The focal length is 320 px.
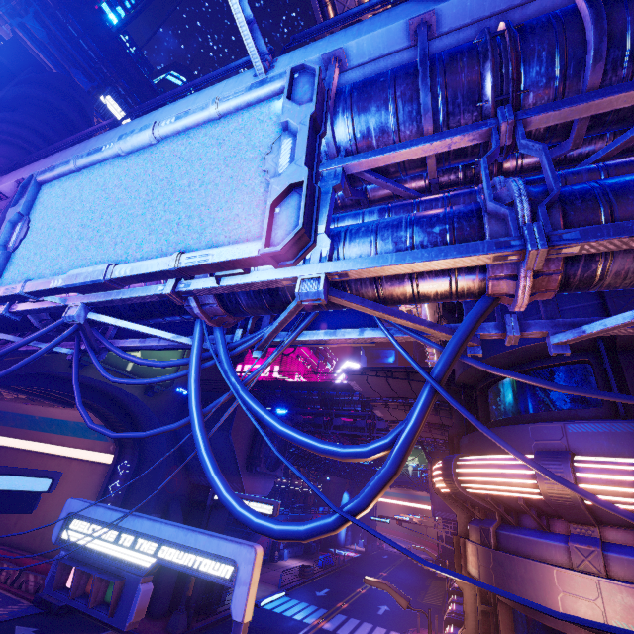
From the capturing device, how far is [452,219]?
13.5 feet

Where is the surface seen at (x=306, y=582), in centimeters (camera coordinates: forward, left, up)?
(3191, 105, -2677)

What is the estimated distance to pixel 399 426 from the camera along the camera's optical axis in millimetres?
4008

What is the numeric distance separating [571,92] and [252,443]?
951 inches

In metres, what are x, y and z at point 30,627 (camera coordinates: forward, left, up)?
(16.56, 14.98, -16.23)

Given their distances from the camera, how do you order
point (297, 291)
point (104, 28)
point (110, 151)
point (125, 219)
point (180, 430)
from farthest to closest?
point (104, 28)
point (180, 430)
point (110, 151)
point (125, 219)
point (297, 291)

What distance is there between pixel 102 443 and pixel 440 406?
84.7 feet

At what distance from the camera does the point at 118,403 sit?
2214 cm

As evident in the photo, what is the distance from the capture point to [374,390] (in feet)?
48.9

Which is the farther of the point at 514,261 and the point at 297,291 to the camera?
the point at 297,291

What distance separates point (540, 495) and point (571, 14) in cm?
733

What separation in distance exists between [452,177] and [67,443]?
33556mm

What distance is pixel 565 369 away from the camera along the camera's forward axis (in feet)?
22.9

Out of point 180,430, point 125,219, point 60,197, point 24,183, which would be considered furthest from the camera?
point 180,430

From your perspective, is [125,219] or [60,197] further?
[60,197]

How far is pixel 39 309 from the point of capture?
21.9ft

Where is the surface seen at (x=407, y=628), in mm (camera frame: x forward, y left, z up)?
(24531, -7014, -24110)

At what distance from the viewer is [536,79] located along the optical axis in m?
4.27

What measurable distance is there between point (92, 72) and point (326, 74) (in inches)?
1656

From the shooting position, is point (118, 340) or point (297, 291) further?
point (118, 340)

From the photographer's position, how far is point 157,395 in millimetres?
22078

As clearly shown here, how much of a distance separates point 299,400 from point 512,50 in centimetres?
3796

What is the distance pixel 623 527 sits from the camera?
533 centimetres
